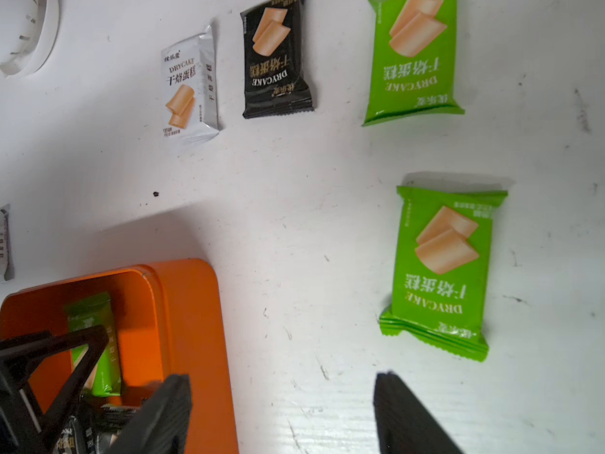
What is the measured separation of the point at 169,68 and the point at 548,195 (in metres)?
0.27

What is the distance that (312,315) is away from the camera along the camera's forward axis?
0.22 meters

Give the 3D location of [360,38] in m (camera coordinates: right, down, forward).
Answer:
(0.037, -0.115, 0.208)

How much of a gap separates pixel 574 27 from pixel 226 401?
0.29 m

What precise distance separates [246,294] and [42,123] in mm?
312

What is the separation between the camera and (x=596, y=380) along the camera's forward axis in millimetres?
167

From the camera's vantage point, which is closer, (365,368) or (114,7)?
(365,368)

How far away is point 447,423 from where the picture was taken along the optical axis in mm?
189

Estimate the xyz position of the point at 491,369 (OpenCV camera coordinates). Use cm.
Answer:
(9.8, 6.9, 18.2)

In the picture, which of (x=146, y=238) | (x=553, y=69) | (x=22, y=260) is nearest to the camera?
(x=553, y=69)

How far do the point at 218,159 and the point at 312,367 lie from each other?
0.511ft

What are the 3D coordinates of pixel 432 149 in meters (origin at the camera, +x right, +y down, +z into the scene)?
(0.074, -0.043, 0.192)

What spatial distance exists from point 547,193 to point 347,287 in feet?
0.37

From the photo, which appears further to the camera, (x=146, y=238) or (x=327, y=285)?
(x=146, y=238)

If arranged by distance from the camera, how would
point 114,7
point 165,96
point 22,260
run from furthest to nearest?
1. point 22,260
2. point 114,7
3. point 165,96

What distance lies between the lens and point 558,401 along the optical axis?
172 millimetres

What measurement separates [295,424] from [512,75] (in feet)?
0.77

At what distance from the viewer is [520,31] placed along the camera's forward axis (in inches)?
6.95

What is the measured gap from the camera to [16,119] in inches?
13.99

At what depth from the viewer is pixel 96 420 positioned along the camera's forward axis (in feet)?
0.85

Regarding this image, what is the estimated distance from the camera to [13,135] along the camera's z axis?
35.6 cm

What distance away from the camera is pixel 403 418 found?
8.0 centimetres

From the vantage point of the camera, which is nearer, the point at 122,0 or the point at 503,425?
the point at 503,425
